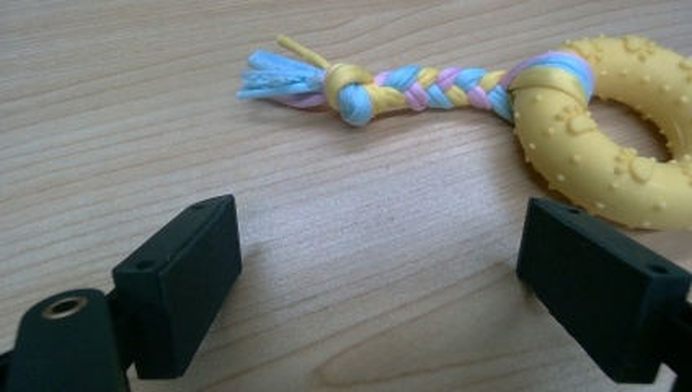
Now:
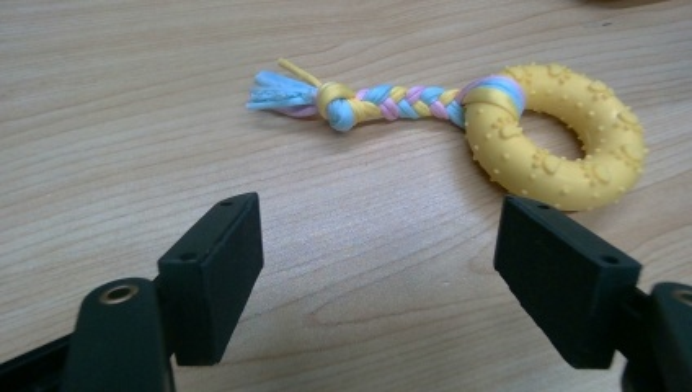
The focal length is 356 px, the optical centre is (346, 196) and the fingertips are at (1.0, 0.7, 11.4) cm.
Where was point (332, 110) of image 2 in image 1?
[344, 98]
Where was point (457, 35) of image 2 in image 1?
[496, 6]
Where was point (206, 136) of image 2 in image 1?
[189, 132]
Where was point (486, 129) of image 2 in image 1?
[547, 121]
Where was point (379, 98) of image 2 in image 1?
[404, 83]
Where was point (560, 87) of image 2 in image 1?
[640, 65]
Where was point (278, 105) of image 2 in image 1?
[276, 93]
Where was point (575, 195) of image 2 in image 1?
[675, 210]
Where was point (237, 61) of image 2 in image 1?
[229, 40]
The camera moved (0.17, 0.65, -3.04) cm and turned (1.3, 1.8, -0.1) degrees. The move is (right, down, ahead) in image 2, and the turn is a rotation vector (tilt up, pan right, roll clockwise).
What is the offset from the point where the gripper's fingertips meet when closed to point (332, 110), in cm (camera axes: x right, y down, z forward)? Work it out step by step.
In image 1: (344, 98)
Lens distortion: small
Corrected for the turn = (344, 98) rotated by (-1.3, -1.8, 0.1) degrees = (333, 107)
Disparity in y = 107 − 110 = -3 px, too small to triangulate
Estimated depth ≈ 14.1 cm
Right of the camera = (x − centre x) × depth / focal length = (332 − 346) × 14.1 / 356 = -0.6 cm
Down from the camera = (y − centre y) × depth / focal length = (110 − 196) × 14.1 / 356 = -3.4 cm
From the fingertips = (right, down, depth) − fingertips = (-0.6, -3.4, 14.1) − (1.0, 0.7, 11.4) = (-1.6, -4.1, 2.7) cm
Between the fingers? no
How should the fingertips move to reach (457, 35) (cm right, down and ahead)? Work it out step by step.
In image 1: (496, 6)
Lens distortion: small
Corrected for the turn = (496, 6) rotated by (-1.3, -1.8, 0.1) degrees = (482, 19)
Disparity in x = 482 − 457 = 25 px
Pixels from centre = 482 − 346 = 136 px
Depth = (focal length × move right − pixels from centre × move ahead) / disparity = (356 × 0.17 − 136 × (-3.04)) / 25 = (60.52 − (-413.44)) / 25 = 473.96 / 25 = 19.0 cm
Right of the camera = (x − centre x) × depth / focal length = (457 − 346) × 19.0 / 356 = 5.9 cm
Down from the camera = (y − centre y) × depth / focal length = (35 − 196) × 19.0 / 356 = -8.6 cm
From the fingertips = (right, down, depth) − fingertips = (5.9, -8.6, 19.0) − (1.0, 0.7, 11.4) = (4.9, -9.3, 7.6) cm
Between the fingers? no
